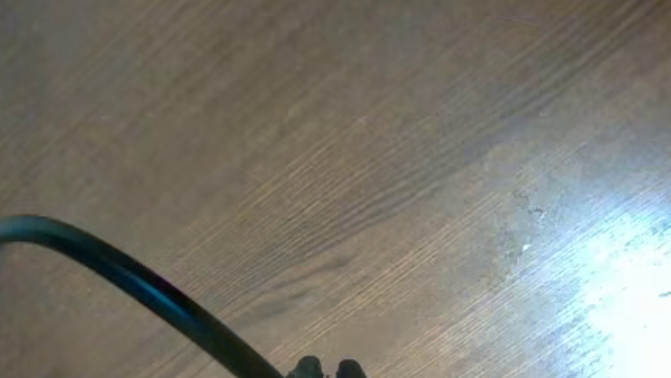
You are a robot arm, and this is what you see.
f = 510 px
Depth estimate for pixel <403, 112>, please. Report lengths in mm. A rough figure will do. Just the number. 316
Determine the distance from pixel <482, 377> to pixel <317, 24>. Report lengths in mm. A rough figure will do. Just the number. 251
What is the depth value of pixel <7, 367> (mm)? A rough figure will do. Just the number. 352
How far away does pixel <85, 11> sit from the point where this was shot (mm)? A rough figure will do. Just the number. 318
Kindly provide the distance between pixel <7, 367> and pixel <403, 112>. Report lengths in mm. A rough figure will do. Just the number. 325
